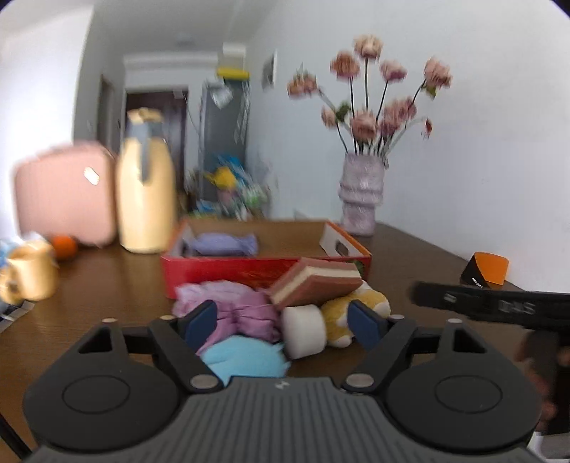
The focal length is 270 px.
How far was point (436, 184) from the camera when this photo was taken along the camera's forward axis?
0.72 metres

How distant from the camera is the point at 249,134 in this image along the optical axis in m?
2.95

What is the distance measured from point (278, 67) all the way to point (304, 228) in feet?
6.38

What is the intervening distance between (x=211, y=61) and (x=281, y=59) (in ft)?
8.83

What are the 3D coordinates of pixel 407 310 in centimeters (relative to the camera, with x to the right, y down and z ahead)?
(20.2, 11.8, 39.1)

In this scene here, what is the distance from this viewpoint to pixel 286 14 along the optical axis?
169.9 centimetres

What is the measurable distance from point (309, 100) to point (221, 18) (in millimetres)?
2207

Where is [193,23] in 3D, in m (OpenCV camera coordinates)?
(-1.138, -2.724, 2.412)

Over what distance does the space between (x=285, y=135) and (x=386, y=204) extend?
123.4 cm

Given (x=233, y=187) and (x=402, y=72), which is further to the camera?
(x=233, y=187)

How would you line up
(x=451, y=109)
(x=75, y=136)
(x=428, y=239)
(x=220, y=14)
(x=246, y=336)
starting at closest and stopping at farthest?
(x=246, y=336), (x=451, y=109), (x=428, y=239), (x=75, y=136), (x=220, y=14)

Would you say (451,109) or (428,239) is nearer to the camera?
(451,109)

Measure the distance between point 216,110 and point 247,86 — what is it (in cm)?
48.7

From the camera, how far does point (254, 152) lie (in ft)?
9.07

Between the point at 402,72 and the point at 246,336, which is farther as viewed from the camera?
the point at 402,72

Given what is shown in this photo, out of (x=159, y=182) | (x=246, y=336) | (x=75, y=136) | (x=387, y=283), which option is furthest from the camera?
(x=75, y=136)

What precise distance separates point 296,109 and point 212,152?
1.61 m

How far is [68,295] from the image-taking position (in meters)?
0.34

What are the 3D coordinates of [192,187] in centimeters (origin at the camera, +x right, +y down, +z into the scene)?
(-144.9, -79.6, 401.9)

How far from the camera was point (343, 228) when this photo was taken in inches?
31.49

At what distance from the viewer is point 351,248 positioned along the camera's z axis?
49.3 cm

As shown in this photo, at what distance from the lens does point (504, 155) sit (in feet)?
1.57

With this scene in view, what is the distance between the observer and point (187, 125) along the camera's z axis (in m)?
4.24
